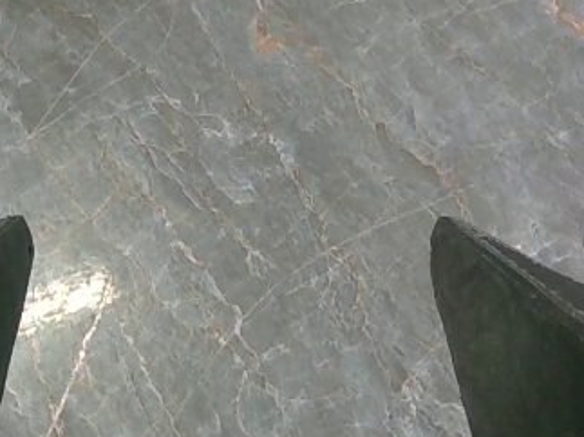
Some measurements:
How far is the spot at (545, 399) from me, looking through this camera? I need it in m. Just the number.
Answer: 0.102
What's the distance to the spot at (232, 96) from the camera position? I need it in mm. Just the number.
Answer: 330
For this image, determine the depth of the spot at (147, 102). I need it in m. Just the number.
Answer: 0.324
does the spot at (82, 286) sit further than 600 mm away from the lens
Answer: No.
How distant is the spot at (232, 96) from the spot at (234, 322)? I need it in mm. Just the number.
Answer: 105
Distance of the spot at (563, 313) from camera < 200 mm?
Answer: Yes.
